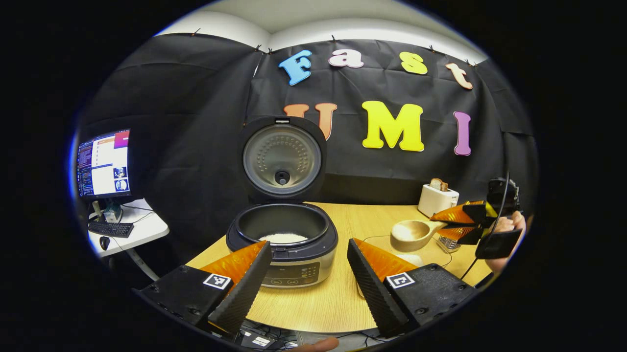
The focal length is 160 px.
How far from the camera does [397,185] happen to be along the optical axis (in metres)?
0.716

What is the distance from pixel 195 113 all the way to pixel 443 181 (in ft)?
4.690

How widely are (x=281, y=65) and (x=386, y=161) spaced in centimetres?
98.8

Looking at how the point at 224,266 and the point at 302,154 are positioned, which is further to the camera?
the point at 302,154

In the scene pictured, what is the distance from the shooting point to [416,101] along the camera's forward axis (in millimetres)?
577

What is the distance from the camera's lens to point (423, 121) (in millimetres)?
586

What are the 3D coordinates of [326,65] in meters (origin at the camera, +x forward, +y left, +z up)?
(0.710, -0.089, 0.784)

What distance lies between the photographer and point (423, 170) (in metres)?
0.645

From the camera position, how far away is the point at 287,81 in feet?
2.637

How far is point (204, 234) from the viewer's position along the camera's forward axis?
2.491 feet

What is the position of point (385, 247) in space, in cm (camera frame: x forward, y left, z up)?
(37.5, -21.4, -23.3)

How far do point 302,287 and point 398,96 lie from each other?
36.73 inches

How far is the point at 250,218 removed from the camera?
30.7 cm

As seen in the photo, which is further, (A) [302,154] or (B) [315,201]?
(B) [315,201]

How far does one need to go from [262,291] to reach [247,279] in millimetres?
242

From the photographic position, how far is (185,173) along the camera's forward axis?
2.169ft

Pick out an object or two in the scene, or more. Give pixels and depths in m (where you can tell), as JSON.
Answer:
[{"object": "monitor", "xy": [102, 163]}, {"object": "keyboard", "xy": [110, 230]}, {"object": "wooden spoon", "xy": [413, 233]}, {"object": "little white rice", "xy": [282, 238], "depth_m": 0.343}, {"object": "wooden table", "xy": [324, 303]}, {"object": "white toaster", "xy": [437, 198], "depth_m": 0.492}]

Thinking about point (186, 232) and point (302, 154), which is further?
point (186, 232)
